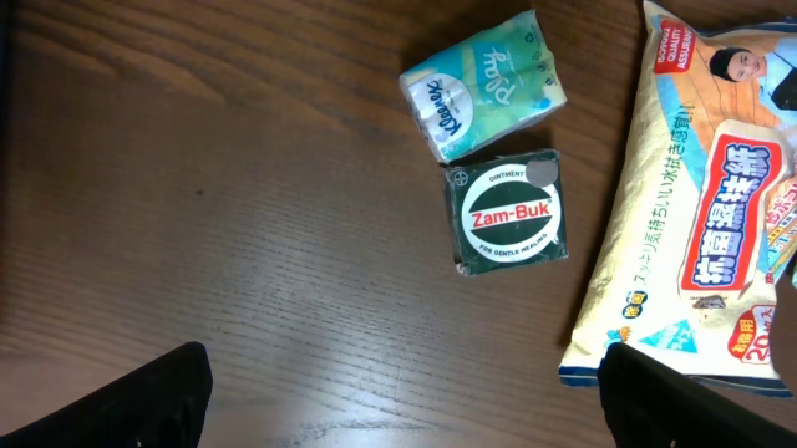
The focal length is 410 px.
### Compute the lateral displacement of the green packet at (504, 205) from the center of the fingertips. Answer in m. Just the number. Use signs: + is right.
0.057

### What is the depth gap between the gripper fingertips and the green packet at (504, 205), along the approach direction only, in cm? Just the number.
13.5

